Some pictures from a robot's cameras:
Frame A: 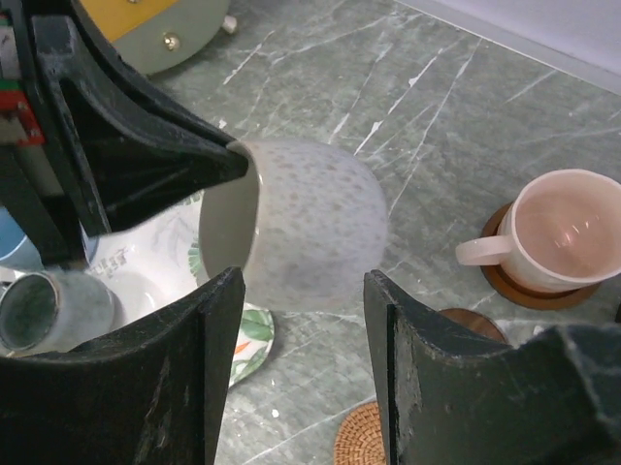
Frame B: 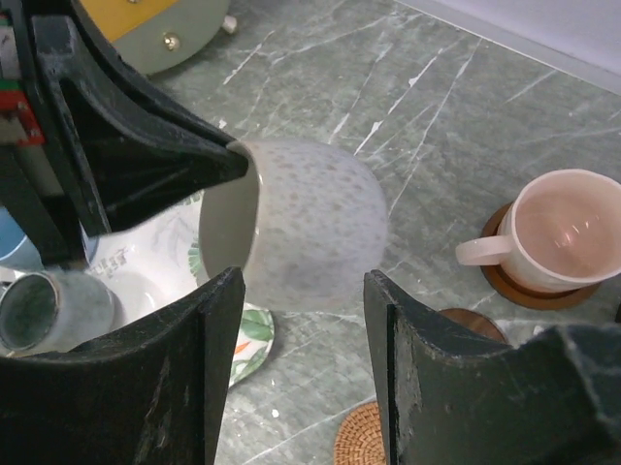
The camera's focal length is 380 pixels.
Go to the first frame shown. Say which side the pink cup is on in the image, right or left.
Right.
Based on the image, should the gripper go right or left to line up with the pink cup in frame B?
Right.
